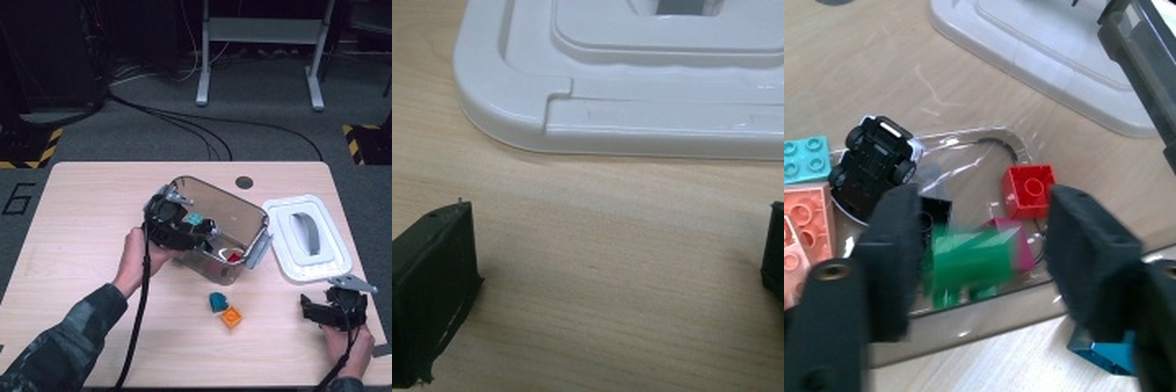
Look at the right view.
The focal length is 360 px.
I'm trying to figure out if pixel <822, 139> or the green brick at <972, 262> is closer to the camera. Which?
the green brick at <972, 262>
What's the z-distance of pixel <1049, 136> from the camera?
0.290 m
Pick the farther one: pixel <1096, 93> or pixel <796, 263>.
pixel <1096, 93>
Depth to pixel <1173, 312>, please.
0.062 m
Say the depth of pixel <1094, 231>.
0.081 m
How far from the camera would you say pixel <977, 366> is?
0.213 m
